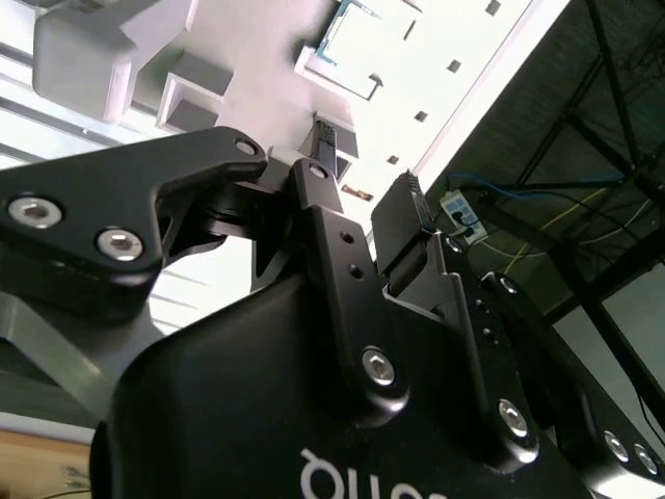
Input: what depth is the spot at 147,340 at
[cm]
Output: 7.0 cm
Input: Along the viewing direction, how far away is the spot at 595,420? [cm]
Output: 9.4 cm
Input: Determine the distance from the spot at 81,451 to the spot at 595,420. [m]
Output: 1.145 m
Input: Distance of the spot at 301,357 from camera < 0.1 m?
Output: Yes
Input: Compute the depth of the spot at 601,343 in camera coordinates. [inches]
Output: 58.5 in
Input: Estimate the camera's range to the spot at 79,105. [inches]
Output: 5.6 in
